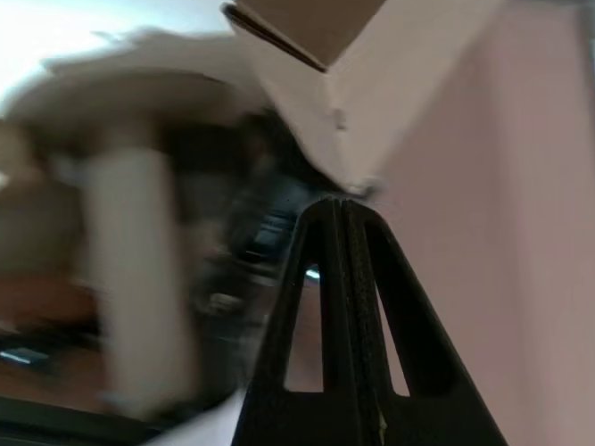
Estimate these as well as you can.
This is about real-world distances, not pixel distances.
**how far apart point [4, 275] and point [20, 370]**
166 mm

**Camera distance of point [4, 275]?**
942 mm

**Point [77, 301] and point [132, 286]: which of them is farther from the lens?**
point [77, 301]

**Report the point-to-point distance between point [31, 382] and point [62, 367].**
55 mm

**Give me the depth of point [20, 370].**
963 mm

